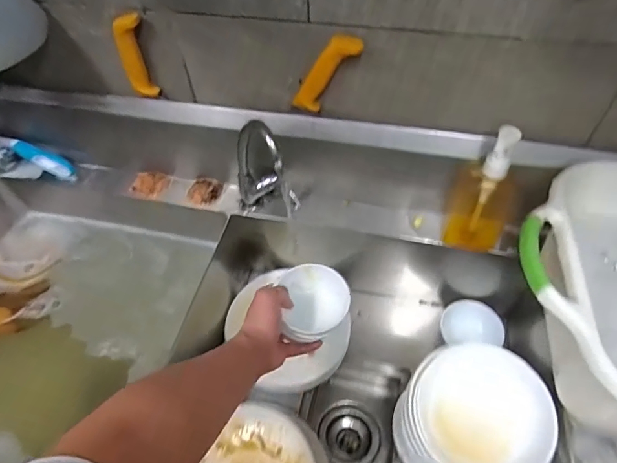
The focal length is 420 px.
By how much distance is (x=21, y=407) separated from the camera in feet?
2.433

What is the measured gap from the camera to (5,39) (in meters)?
0.618

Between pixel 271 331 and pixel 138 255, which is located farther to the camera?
pixel 138 255

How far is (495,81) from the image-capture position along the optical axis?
570 millimetres

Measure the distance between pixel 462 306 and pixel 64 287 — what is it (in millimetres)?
773

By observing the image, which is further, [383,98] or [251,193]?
[251,193]

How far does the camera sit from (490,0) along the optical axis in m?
0.495

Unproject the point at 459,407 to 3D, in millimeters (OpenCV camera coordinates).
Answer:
(215, 250, 605)

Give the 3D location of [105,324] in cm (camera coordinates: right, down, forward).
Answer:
(-39.7, 18.2, 83.2)

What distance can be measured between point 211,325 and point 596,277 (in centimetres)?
61.6

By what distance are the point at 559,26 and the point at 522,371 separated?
1.449 ft

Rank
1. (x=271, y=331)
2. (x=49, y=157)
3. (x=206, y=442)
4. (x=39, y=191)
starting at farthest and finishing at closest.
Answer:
(x=39, y=191)
(x=49, y=157)
(x=271, y=331)
(x=206, y=442)

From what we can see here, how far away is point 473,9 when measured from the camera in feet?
1.669

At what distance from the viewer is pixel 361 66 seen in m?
0.599

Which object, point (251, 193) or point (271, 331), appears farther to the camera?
point (251, 193)

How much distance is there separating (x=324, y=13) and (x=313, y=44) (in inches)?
1.92

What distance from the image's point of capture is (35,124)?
0.838 m

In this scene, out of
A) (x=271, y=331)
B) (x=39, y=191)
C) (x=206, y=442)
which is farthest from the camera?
(x=39, y=191)

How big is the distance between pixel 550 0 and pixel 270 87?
0.378 meters

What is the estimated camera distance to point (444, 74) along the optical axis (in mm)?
574

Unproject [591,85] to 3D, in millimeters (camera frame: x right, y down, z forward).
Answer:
(371, -191, 556)

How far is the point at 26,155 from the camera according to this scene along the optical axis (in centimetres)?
83.2

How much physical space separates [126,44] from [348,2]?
1.093 ft
